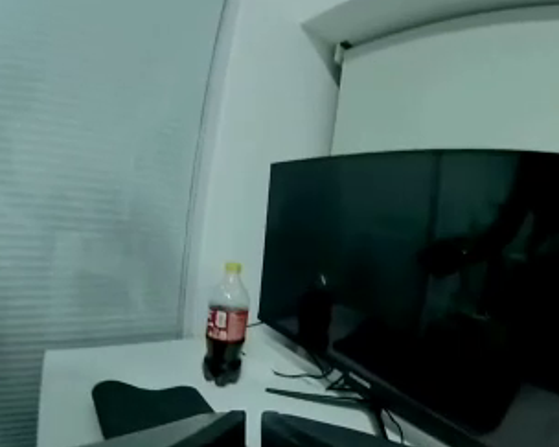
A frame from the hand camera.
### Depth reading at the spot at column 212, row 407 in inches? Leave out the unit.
16.4

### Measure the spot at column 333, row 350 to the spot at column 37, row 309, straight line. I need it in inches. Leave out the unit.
25.4

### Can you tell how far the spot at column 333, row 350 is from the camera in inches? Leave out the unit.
17.9

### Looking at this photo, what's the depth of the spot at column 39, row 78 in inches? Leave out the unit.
18.3

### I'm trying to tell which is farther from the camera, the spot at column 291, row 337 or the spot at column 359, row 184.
spot at column 291, row 337

